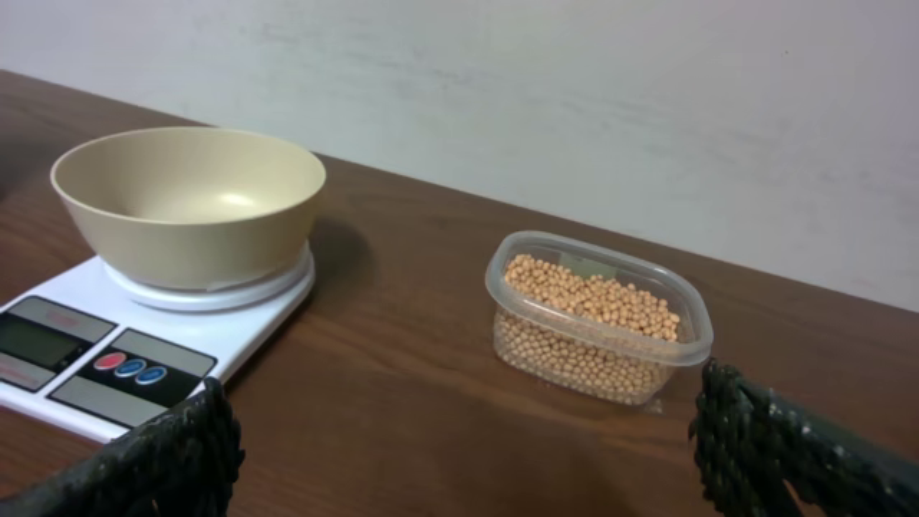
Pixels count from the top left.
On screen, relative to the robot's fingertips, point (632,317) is higher.
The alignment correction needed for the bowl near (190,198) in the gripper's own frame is 22 centimetres left and 5 centimetres down.
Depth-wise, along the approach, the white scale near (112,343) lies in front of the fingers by 16 centimetres.
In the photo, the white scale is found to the left of the gripper.
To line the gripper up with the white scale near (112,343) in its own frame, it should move 21 centimetres left and 10 centimetres down.
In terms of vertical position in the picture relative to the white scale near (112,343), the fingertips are further down.
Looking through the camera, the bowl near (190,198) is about 39 centimetres away.
